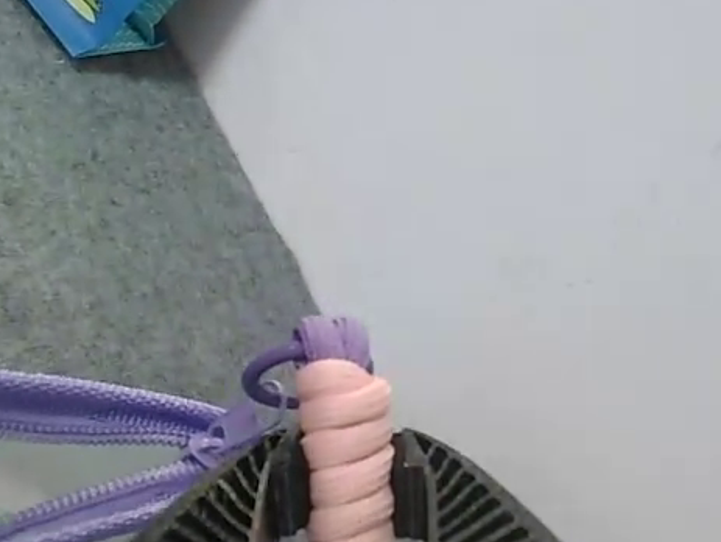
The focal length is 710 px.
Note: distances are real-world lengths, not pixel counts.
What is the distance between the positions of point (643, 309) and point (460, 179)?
0.122 metres

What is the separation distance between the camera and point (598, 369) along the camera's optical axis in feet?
1.241

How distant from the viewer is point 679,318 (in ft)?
1.152

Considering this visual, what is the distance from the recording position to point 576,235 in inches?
14.61

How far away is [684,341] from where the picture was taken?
0.352 meters

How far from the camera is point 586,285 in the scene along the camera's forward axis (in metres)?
0.373

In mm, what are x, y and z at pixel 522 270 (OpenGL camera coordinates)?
(90, 0, -392)

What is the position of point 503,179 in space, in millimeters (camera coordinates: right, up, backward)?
(79, 50, -388)

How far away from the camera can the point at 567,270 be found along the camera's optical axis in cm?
37.7

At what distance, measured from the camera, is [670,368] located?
35.7 cm

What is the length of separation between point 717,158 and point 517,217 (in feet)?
0.332

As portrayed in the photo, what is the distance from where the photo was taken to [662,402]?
363mm

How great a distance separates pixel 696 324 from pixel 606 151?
9.7 centimetres

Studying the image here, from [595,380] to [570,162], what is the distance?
0.118m

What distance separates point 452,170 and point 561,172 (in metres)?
0.064

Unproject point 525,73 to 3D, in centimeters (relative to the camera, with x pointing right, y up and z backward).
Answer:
(8.6, 10.3, -37.3)

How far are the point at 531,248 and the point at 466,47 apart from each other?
0.114 meters

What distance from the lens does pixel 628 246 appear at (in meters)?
0.359
